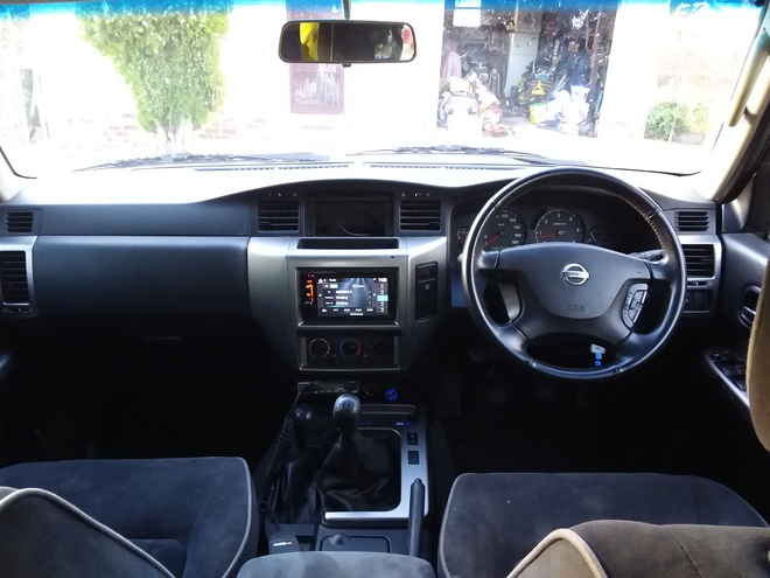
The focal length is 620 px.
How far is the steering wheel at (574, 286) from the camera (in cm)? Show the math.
Endpoints: (461, 273), (687, 273)
Actual size ≈ 40.7 cm
Size in the image = 687 − 461 = 226 px
Depth = focal length × actual size / size in the image = 620 × 40.7 / 226 = 111.7 cm
